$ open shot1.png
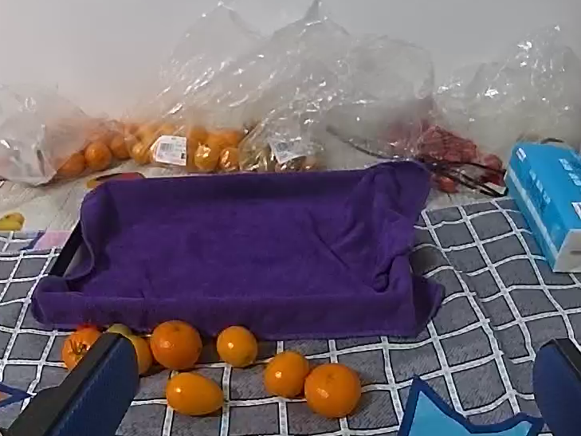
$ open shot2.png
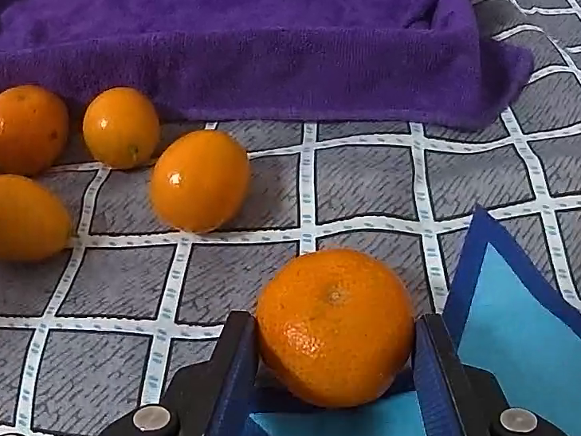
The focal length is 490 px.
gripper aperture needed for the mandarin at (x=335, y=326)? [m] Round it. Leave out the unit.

0.04

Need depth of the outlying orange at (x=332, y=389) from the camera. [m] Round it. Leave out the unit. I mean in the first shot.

0.32

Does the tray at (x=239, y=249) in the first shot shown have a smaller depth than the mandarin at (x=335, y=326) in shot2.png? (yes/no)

no

